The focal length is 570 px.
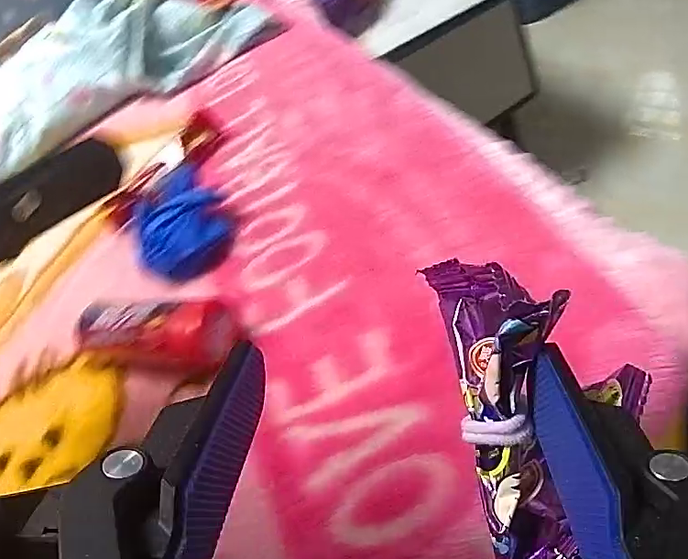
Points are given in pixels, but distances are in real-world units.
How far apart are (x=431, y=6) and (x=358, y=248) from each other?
640mm

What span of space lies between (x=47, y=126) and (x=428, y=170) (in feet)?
1.52

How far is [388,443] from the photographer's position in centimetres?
19.8

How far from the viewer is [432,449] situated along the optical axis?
0.621 feet

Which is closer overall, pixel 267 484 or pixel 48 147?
pixel 267 484

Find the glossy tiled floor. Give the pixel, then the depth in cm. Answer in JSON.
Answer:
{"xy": [665, 99], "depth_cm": 103.2}

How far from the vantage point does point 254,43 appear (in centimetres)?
51.8

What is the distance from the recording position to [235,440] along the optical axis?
103mm

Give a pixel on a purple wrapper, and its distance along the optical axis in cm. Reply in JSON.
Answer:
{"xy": [517, 491], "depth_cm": 11.8}

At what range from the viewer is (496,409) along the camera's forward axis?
0.12 meters

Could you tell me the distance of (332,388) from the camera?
0.733 feet

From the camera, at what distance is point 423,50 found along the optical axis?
0.79 metres

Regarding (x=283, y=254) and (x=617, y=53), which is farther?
(x=617, y=53)

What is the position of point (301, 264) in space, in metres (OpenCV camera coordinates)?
(-0.021, -0.007, 0.280)

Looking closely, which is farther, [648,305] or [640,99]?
[640,99]

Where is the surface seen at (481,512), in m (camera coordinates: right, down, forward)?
(0.044, 0.078, 0.171)

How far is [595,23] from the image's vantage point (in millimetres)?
1316

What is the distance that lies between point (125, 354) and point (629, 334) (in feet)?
0.73

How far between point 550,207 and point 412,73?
62.8cm
